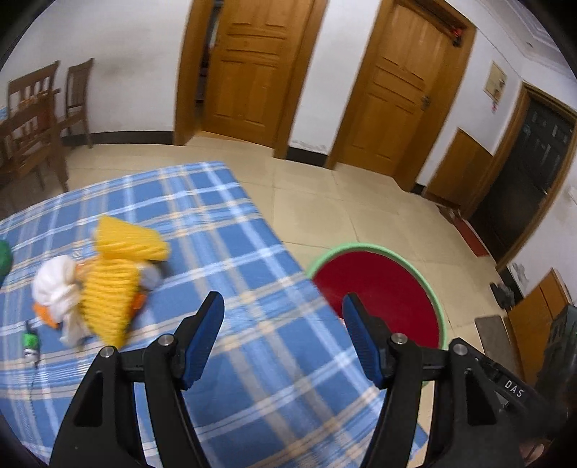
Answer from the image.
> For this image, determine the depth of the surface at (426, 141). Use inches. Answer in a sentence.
From the lens, the surface at (426, 141) is about 66.1 inches away.
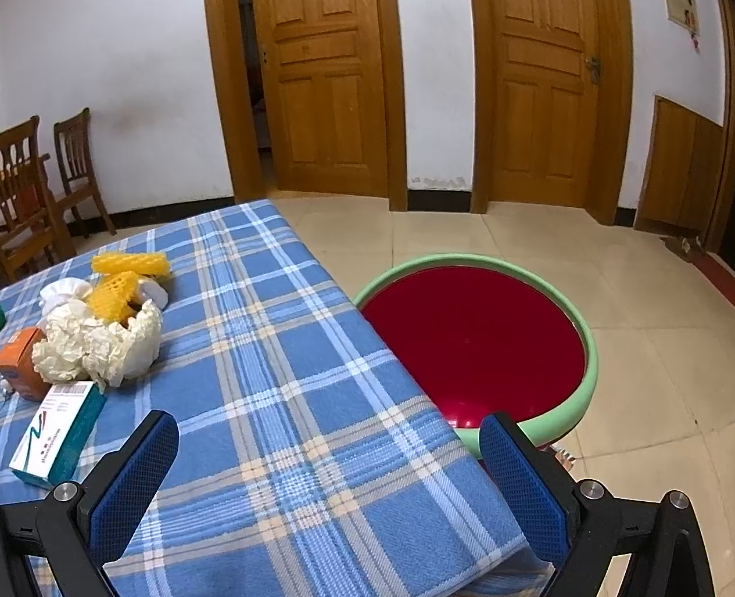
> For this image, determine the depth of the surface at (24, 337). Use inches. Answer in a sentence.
From the lens, the surface at (24, 337) is about 7.6 inches away.
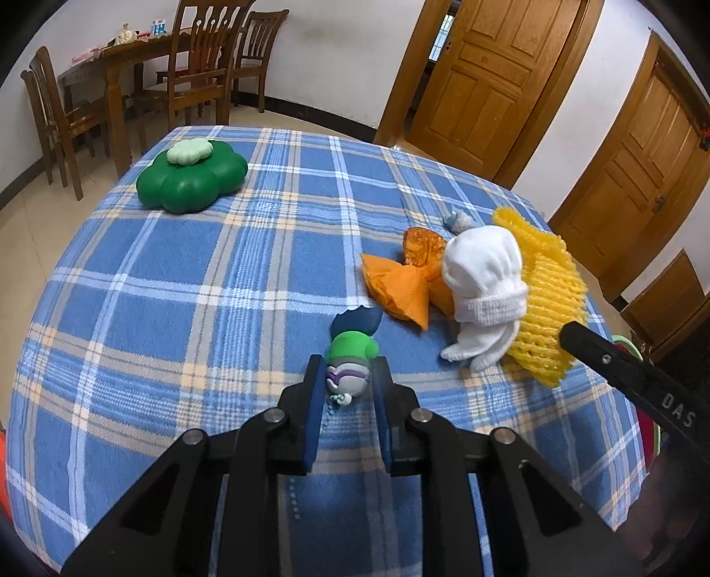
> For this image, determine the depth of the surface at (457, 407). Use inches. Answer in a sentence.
From the lens, the surface at (457, 407) is about 5.3 inches away.
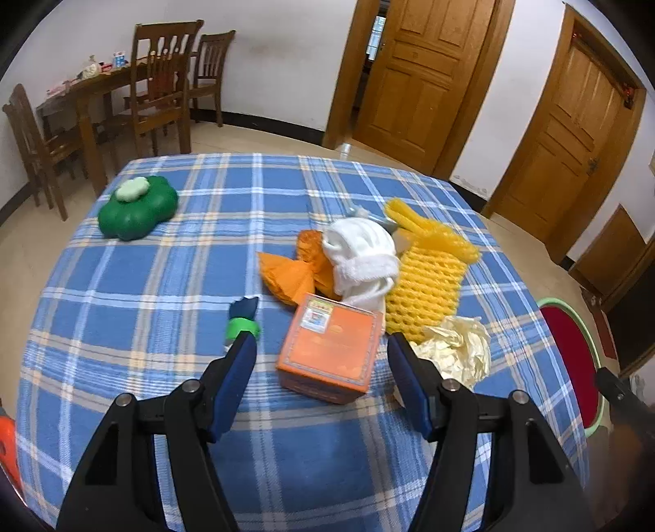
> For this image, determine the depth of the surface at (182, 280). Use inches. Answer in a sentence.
From the lens, the surface at (182, 280) is about 7.0 inches away.
